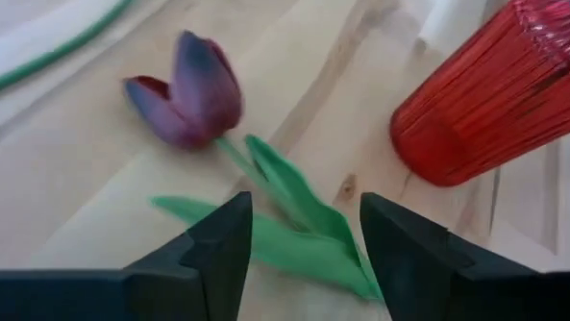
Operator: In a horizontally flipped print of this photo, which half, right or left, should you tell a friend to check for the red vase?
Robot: left
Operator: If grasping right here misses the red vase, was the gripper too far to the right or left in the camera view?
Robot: left
